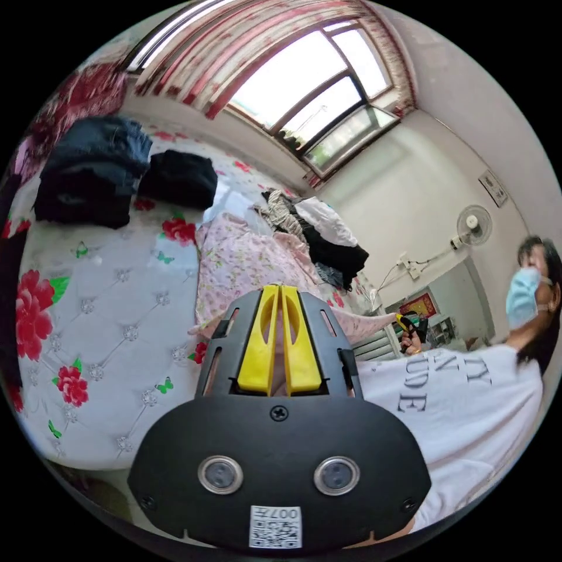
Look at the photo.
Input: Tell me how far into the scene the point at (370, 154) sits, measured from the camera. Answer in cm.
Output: It's 196.4 cm away.
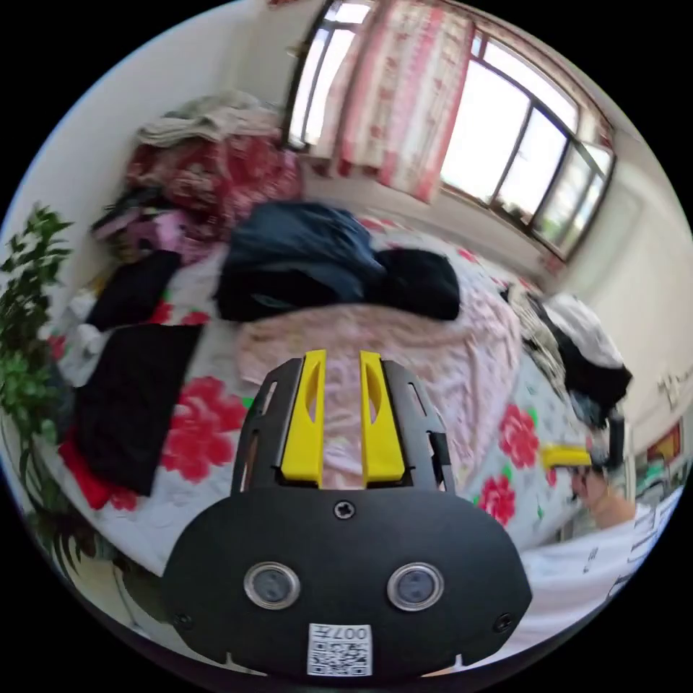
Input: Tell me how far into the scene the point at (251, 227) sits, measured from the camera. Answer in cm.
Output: It's 48.2 cm away.
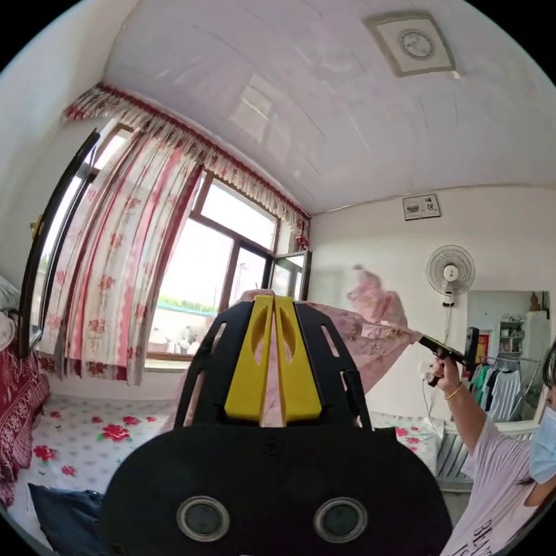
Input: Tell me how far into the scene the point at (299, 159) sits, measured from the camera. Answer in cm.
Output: It's 229.3 cm away.
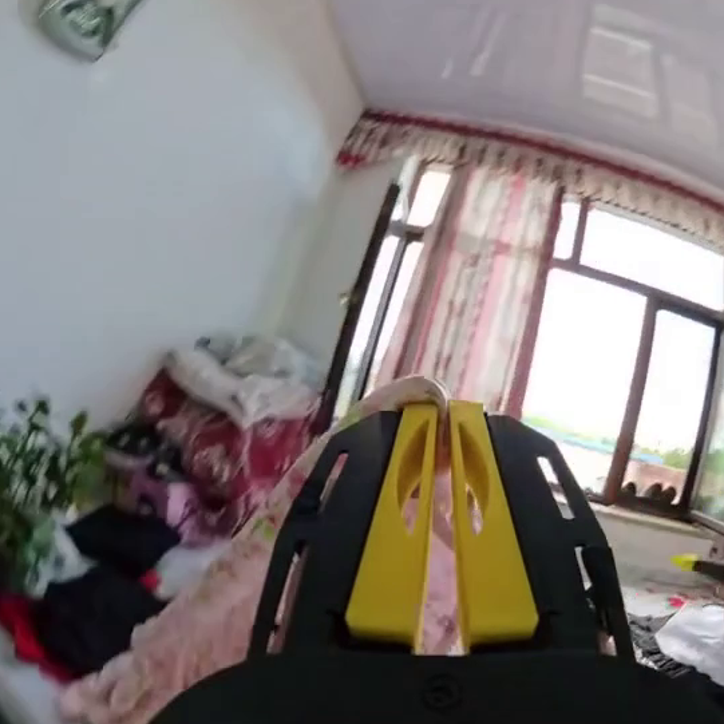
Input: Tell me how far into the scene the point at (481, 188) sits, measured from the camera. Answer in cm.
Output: It's 268.2 cm away.
